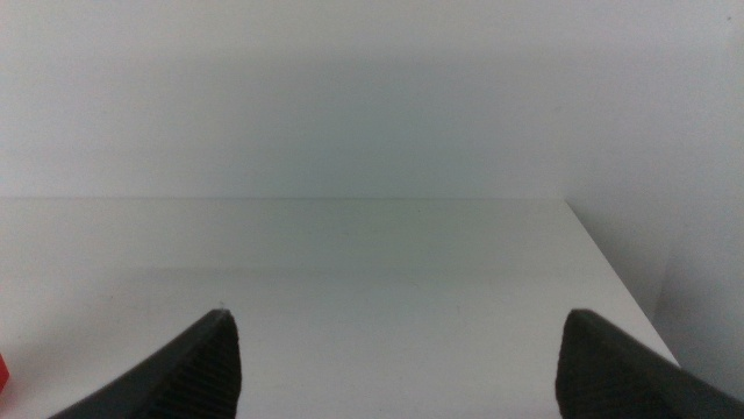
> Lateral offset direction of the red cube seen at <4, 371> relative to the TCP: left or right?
Should be left.
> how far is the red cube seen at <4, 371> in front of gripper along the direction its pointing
20.7 cm forward.
